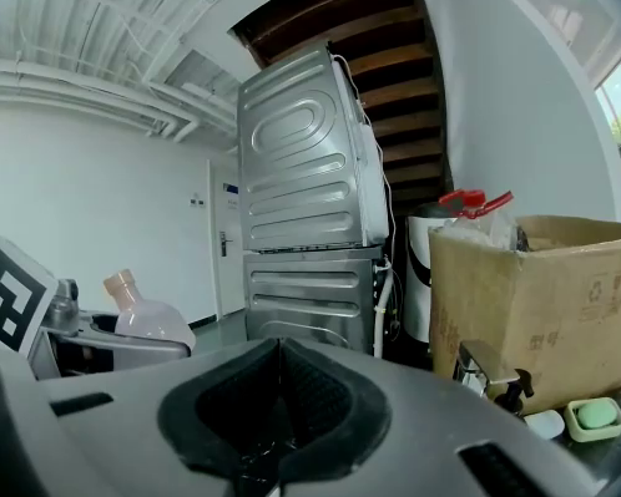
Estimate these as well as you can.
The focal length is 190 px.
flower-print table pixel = Can't see any flower-print table.
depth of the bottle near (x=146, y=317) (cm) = 12
